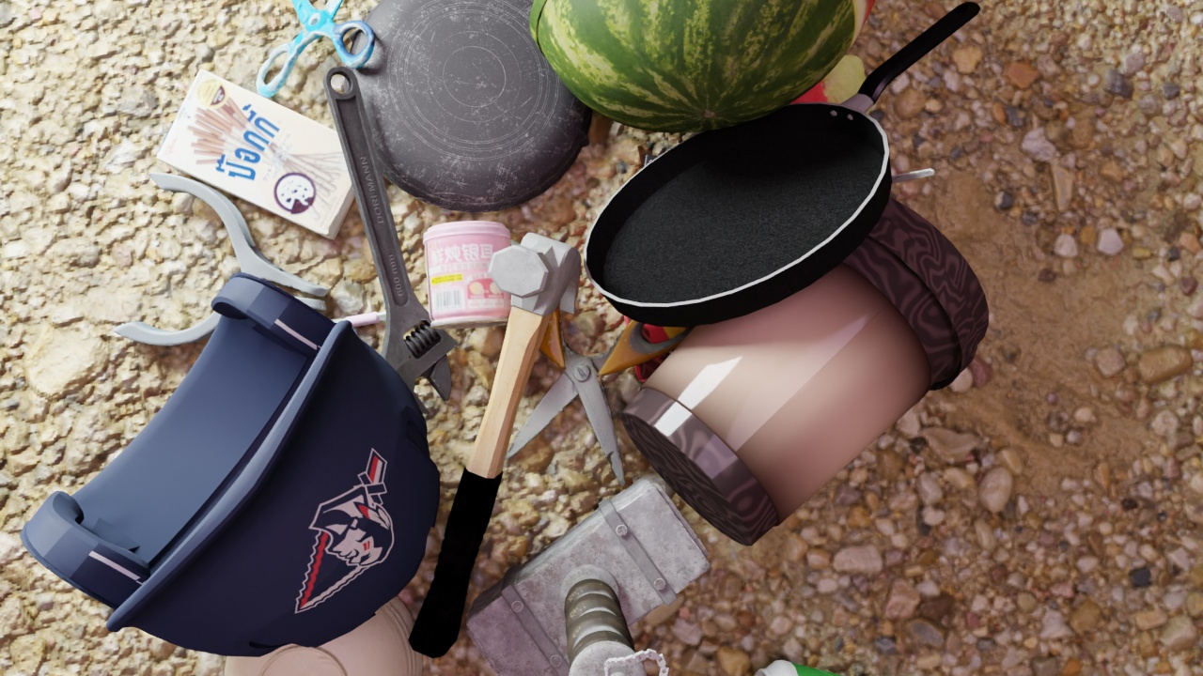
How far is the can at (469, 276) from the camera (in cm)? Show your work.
Opposite edges: (467, 221), (467, 327)
Real size: about 8.2 cm
Size in pixels = 327 - 221 = 106 px
Focal length: about 860 px
Depth = focal length * real size / size in pixels = 860 * 8.2 / 106 = 66.5 cm
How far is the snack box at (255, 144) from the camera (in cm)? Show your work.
Opposite edges: (176, 114), (354, 196)
Real size: about 15.8 cm
Size in pixels = sqrt((354 - 176)^2 + (196 - 114)^2) = 196 px
Depth = focal length * real size / size in pixels = 860 * 15.8 / 196 = 69.3 cm
